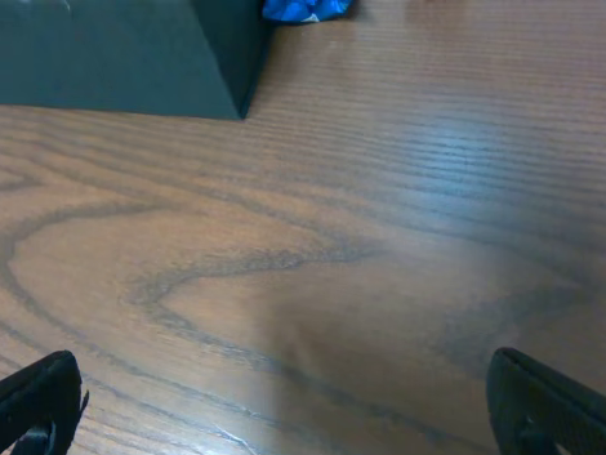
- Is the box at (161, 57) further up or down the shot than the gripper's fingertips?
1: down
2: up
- 2
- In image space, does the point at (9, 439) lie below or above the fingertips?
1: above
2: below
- 2
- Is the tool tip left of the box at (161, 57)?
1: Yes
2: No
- 2
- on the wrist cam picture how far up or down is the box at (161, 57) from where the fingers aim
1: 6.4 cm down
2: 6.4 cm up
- 2
